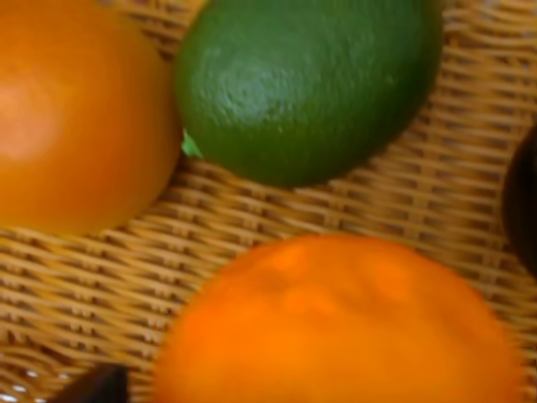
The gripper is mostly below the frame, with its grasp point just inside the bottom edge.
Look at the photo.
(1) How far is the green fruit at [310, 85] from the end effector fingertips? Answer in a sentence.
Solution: Measured from the fingertips, the green fruit at [310, 85] is 7.7 cm away.
